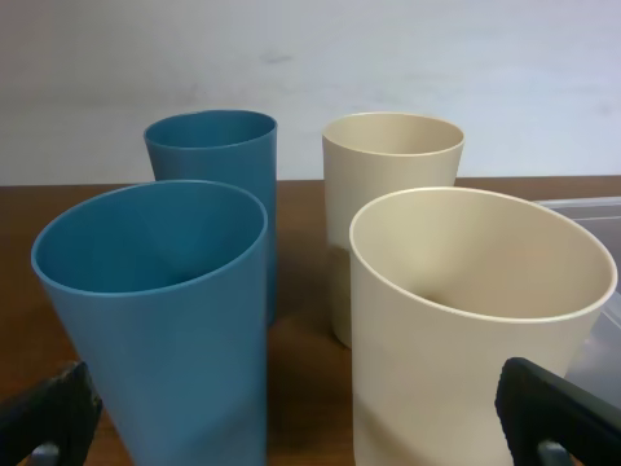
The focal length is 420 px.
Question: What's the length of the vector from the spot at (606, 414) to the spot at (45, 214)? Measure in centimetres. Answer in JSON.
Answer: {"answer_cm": 62.3}

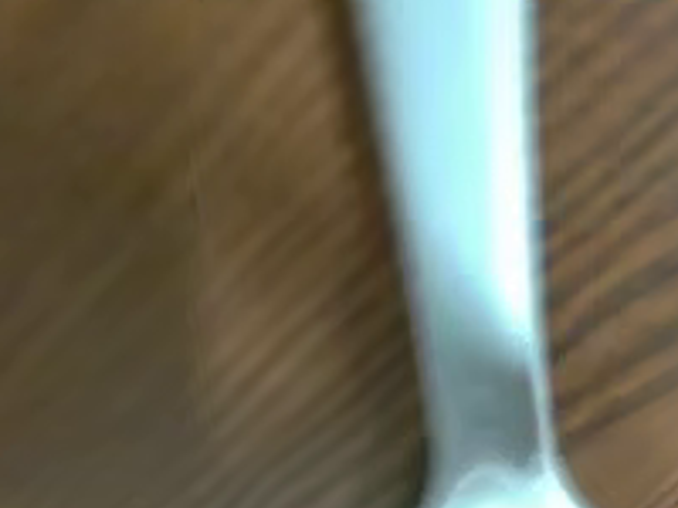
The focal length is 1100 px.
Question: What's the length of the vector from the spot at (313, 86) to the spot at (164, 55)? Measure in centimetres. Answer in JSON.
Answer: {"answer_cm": 1.8}

